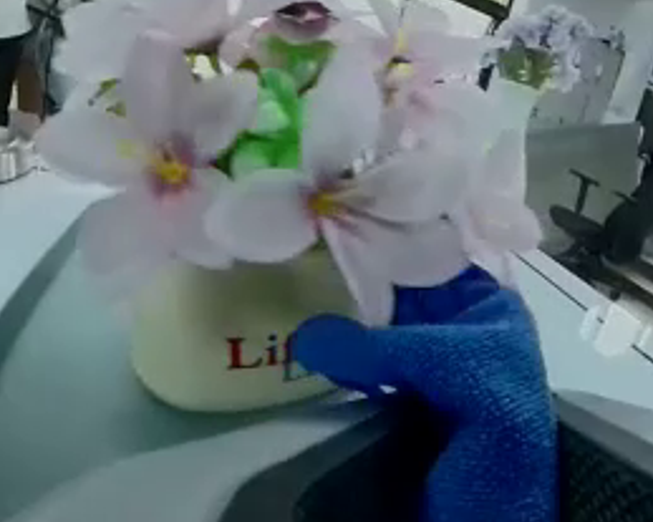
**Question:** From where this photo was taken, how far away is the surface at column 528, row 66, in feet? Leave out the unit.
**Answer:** 1

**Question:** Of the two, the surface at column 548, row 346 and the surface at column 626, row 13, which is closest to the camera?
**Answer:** surface at column 548, row 346

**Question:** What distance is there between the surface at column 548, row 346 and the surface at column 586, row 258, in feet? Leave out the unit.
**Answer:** 8

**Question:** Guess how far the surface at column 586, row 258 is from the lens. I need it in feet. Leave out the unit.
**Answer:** 7

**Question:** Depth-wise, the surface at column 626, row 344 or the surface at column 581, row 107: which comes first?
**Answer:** surface at column 626, row 344

